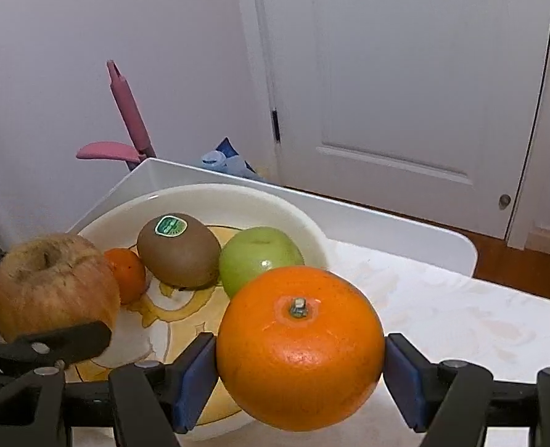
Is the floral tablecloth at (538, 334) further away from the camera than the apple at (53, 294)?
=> yes
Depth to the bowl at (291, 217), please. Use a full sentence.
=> The bowl at (291, 217) has a depth from the camera of 31.1 cm.
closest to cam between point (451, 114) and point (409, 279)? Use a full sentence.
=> Between point (409, 279) and point (451, 114), the nearer to the camera turns out to be point (409, 279).
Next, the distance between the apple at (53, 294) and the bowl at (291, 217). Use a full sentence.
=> A straight line from the apple at (53, 294) to the bowl at (291, 217) would be 17.0 cm long.
